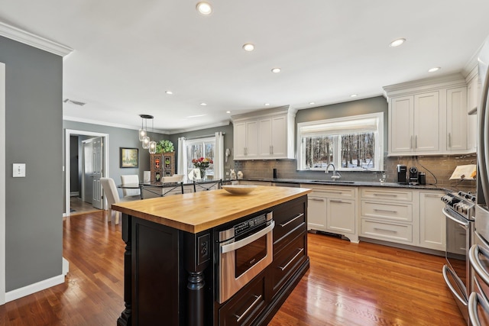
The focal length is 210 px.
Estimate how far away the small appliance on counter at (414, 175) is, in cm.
323.4
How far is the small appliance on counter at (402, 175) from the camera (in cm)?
340.2
